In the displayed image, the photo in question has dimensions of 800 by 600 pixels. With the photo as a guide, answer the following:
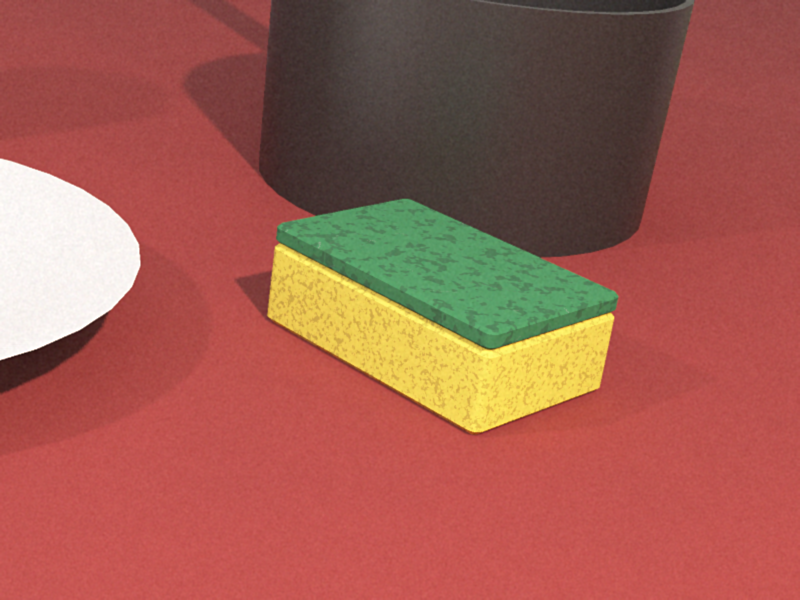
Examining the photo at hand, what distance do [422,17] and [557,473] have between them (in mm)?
192

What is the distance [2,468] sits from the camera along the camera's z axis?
364 mm

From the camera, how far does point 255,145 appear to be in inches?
25.24

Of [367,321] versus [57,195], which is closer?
[367,321]

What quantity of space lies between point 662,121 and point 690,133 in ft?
0.615

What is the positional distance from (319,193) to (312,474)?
0.200 m

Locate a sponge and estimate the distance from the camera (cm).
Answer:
[441, 311], 41.3 cm

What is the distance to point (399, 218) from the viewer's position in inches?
18.78

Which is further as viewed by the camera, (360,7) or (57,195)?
(360,7)

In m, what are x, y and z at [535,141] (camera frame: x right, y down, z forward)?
(0.050, -0.058, 0.536)

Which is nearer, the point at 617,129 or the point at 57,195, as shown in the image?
the point at 57,195

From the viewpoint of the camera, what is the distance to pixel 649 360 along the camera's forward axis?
482 millimetres

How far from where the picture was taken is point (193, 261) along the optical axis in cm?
50.7

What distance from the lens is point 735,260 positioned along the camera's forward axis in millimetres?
587

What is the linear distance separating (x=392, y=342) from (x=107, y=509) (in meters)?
0.109

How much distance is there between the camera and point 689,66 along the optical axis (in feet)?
3.013

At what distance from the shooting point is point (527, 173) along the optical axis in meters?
0.541

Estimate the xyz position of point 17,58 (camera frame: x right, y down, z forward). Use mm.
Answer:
(-188, -119, 719)
